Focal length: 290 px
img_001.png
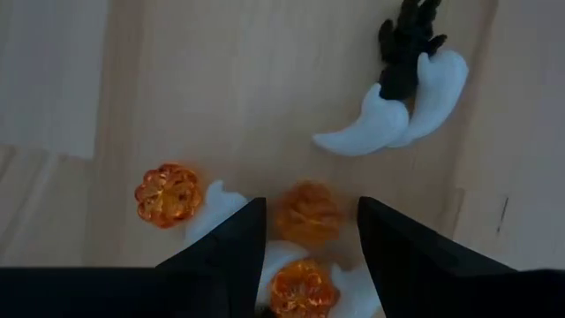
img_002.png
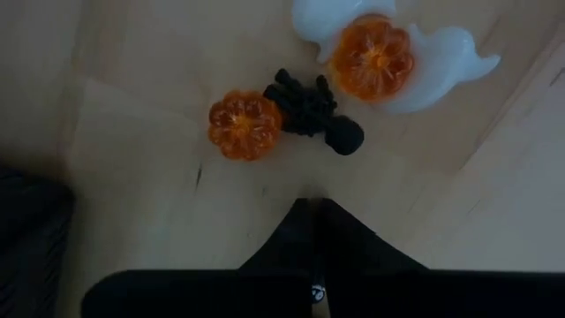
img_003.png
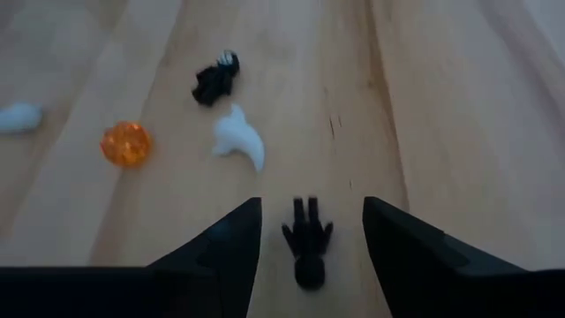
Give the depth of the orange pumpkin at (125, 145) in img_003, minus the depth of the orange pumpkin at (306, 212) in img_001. 1.6 in.
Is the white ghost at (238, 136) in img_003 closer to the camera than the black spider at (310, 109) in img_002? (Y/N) N.
